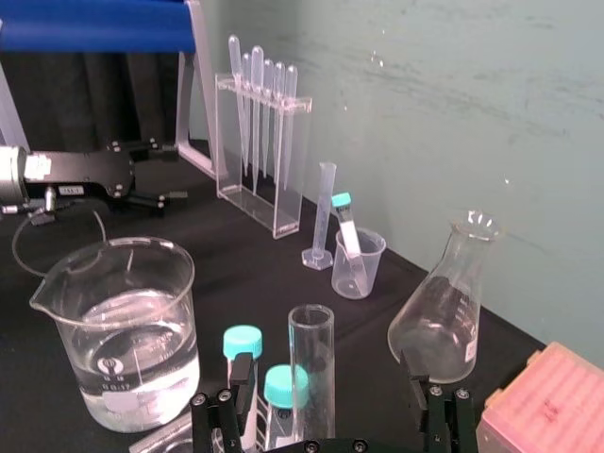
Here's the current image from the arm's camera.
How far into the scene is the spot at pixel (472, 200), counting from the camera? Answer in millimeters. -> Somewhere near 684 millimeters.
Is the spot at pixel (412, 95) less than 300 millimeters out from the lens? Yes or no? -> No.
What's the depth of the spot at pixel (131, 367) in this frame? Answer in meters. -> Roughly 0.237 meters.
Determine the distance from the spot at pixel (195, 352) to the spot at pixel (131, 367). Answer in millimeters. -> About 60 millimeters.
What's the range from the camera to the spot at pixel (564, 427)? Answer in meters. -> 0.258 meters.
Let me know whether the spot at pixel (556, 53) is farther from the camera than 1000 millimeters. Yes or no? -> No.
